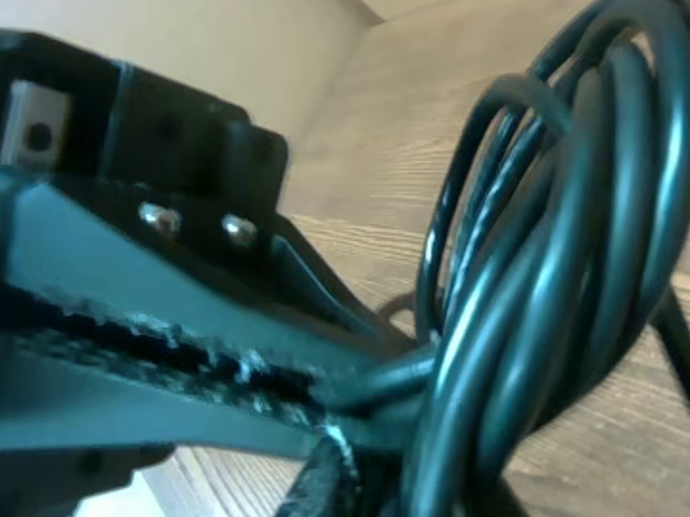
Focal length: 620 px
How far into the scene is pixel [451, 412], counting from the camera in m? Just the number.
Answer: 0.071
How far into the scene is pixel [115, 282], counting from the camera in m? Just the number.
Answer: 0.111
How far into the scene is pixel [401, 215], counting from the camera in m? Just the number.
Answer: 0.711
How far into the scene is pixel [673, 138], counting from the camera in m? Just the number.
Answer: 0.067
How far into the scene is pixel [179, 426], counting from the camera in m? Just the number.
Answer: 0.108
